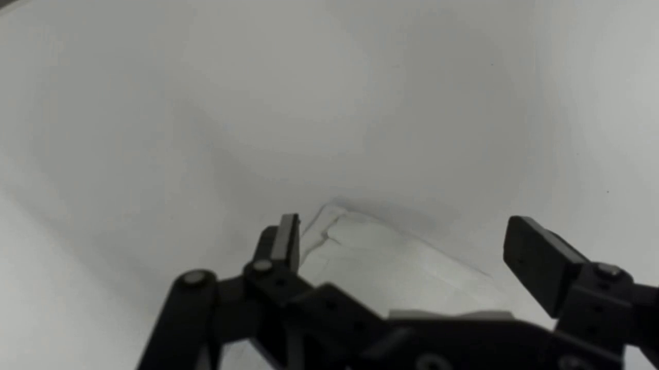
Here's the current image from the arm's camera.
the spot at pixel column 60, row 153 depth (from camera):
7.1 inches
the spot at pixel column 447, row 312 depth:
9.9 inches
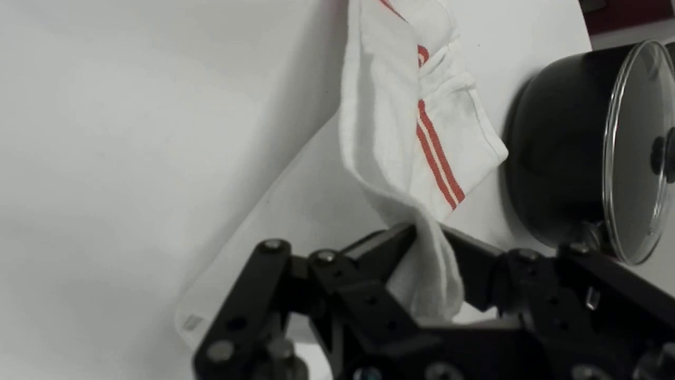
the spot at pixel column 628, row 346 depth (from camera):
3.9 inches
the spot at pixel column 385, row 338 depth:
3.3 inches
